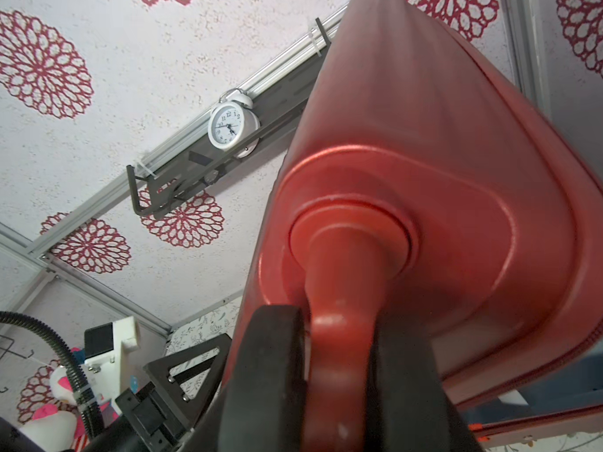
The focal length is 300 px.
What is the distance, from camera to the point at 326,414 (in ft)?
0.236

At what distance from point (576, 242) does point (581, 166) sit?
30mm

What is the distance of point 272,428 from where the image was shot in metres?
0.063

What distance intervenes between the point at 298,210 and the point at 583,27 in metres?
0.550

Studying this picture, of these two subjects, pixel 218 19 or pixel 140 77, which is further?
pixel 140 77

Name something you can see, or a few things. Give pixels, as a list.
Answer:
- red wheel stem [341, 276]

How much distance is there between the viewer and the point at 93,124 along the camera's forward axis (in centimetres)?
64.0

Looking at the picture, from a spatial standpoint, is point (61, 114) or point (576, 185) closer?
point (576, 185)

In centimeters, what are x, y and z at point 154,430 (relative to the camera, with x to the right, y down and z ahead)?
(-3.5, 4.6, 7.7)

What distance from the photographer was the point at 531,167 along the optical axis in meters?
0.100

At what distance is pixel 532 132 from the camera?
11.4cm

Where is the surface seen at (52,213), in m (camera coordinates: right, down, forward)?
(-0.589, -0.029, 0.769)

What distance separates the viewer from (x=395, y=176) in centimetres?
8.8

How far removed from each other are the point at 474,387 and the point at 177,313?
106.9cm

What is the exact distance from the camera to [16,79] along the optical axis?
593mm

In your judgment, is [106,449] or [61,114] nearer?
[106,449]

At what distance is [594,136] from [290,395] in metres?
0.660

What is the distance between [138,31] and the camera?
0.539 metres
